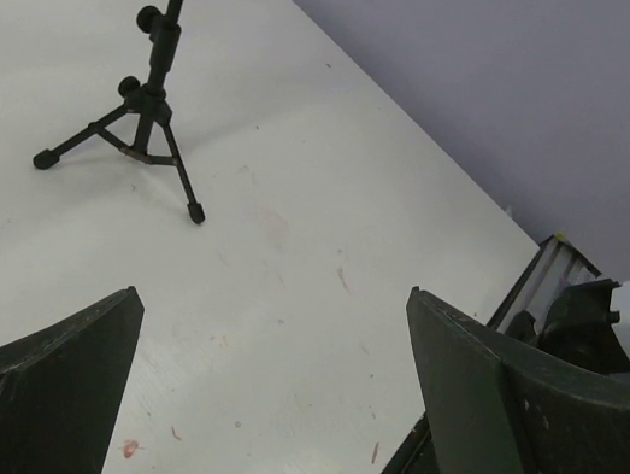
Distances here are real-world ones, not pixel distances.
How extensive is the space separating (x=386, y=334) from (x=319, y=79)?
41.3 cm

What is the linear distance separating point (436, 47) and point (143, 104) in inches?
19.94

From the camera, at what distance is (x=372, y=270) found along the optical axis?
21.74 inches

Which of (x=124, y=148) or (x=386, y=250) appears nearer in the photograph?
(x=124, y=148)

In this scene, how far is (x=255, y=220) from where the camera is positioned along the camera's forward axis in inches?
20.29

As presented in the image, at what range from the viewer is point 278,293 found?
476mm

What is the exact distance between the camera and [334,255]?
1.768 feet

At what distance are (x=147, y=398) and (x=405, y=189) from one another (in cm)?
43.9

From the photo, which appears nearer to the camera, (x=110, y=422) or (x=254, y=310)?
(x=110, y=422)

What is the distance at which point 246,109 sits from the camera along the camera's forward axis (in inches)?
23.99

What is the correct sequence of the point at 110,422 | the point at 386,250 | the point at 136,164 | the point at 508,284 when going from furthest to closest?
the point at 508,284 > the point at 386,250 > the point at 136,164 > the point at 110,422

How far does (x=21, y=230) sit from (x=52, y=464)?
1.189ft

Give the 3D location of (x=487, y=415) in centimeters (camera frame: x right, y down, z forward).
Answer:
(3.3, 3.4, 9.1)

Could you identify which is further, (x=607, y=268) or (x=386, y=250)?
(x=607, y=268)

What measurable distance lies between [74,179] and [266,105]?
280 millimetres

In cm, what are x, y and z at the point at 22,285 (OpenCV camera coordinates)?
(-23.7, 3.9, 36.8)

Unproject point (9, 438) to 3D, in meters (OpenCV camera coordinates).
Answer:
(-0.053, 0.035, 0.079)

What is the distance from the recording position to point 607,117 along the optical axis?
654 mm

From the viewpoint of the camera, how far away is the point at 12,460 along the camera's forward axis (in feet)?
0.262

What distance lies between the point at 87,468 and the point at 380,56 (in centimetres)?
80.0

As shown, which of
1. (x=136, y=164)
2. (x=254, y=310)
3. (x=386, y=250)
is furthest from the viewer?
(x=386, y=250)

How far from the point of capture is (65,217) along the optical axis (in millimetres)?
417

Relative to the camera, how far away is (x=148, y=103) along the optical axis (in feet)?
1.350
